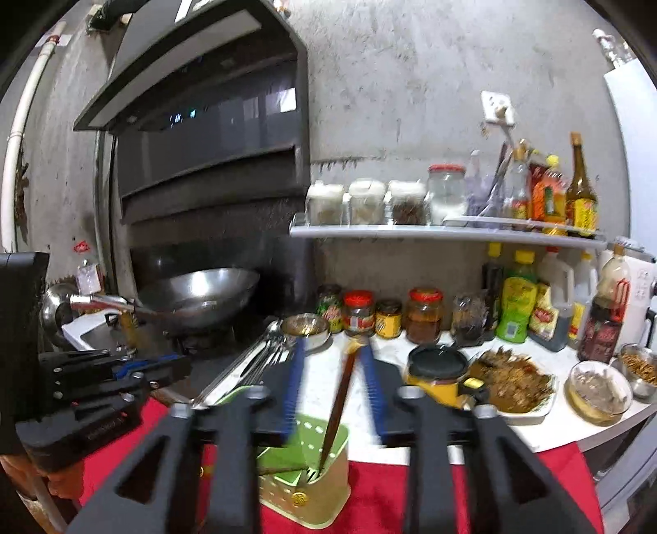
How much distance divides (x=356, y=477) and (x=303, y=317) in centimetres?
44.3

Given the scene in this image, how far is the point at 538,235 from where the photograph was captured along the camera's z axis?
0.402 metres

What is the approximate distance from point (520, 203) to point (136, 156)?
126.5 cm

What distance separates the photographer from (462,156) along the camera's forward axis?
51.4 centimetres

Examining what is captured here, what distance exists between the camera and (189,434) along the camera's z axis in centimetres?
6.0

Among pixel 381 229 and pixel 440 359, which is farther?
pixel 381 229

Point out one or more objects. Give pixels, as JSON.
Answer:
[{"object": "brown chopstick", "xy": [339, 407]}]

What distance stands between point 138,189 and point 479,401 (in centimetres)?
117.2

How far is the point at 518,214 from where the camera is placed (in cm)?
43.5

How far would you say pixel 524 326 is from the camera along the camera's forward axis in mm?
510

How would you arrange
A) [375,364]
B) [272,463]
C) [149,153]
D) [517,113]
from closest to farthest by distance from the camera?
[375,364]
[272,463]
[517,113]
[149,153]

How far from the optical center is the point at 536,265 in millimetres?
491

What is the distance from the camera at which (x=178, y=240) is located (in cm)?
80.4

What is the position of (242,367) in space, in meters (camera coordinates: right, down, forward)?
(-0.202, 0.197, 0.530)

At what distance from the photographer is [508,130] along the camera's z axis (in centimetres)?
45.1

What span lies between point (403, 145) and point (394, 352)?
0.509 metres

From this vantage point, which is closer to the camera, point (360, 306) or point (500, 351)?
point (500, 351)

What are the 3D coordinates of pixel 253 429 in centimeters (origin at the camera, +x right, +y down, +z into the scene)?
(-2.4, 4.6, 6.6)
